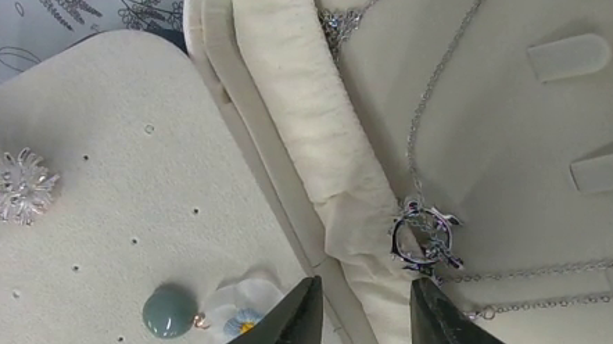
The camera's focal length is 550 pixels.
Prompt: As a shutter curtain closes across the frame starting from the left, which is hidden last, the sparkly flower located at (18,196) or the grey-blue bead located at (168,311)?
Response: The grey-blue bead

Prompt: Coming at the grey-blue bead located at (168,311) from the side opposite the gripper: is that from the left or right in the image?
Response: Left

Prompt: Turn the image upside down: which of the sparkly flower located at (18,196) or the grey-blue bead located at (168,311) would now appear lower?
Response: The sparkly flower

Prompt: If y coordinates were measured upward from the bottom edge of the photo, which of the grey-blue bead located at (168,311) or the sparkly flower located at (18,196) would have the larger y?
Response: The sparkly flower

